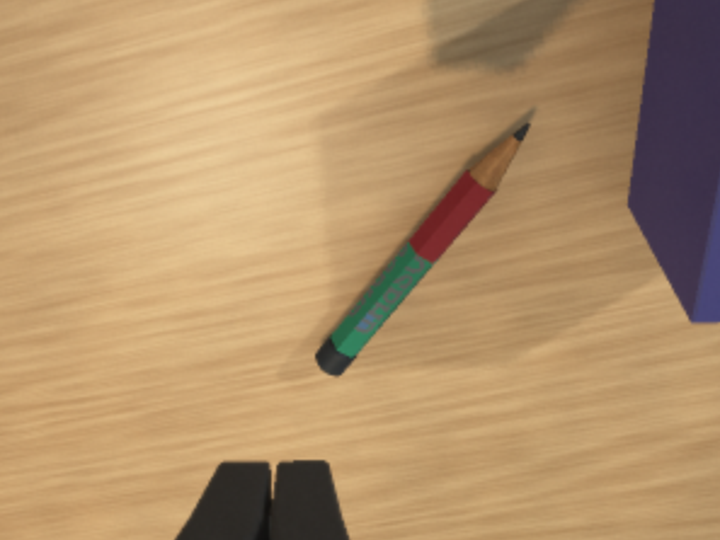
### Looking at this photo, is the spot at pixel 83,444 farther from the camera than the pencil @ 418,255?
yes

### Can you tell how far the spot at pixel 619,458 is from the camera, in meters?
The depth is 0.27 m.

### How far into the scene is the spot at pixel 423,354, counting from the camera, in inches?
10 in or so.

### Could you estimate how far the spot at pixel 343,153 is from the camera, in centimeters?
21 cm.

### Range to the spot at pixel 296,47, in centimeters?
About 20 cm.

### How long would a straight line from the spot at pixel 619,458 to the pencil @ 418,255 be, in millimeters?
Around 116 mm, point to point.

